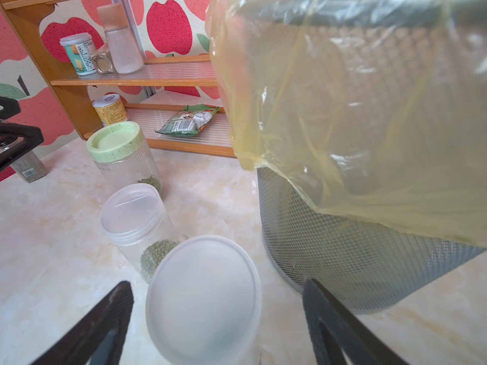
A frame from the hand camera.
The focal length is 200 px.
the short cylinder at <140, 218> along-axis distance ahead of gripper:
3.6 in
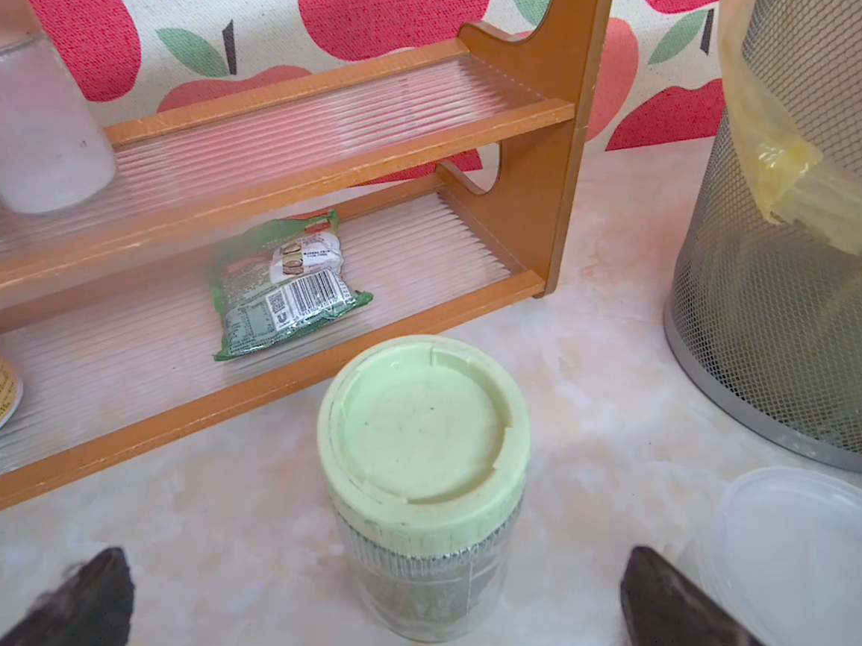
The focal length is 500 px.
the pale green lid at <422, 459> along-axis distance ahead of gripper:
2.8 in
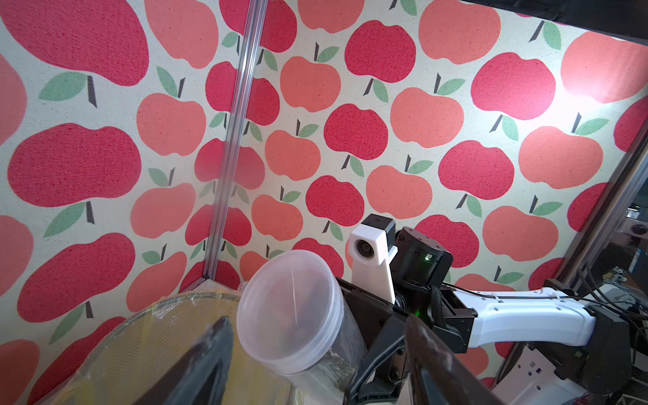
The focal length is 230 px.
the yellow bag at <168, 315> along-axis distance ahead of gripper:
6.4 in
